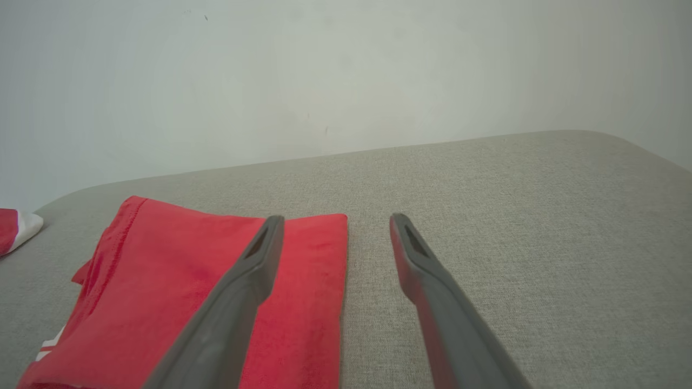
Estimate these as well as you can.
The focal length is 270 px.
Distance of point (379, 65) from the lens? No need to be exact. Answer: 50 cm
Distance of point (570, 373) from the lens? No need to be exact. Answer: 13 cm
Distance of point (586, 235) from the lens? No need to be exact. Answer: 21 cm
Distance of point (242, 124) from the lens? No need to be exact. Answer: 59 cm
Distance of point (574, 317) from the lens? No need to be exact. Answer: 16 cm
